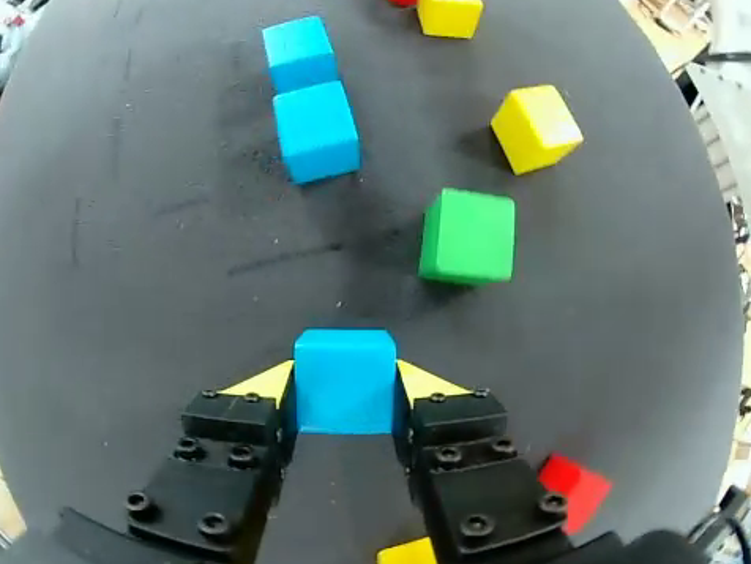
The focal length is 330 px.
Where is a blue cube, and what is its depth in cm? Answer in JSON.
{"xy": [319, 138], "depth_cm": 12.3}
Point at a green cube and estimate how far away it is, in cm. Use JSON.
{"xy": [470, 225], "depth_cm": 11.4}
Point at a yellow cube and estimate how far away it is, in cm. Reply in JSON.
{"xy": [448, 3], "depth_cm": 14.2}
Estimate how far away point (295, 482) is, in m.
0.121
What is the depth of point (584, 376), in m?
0.125
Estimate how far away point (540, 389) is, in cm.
12.6
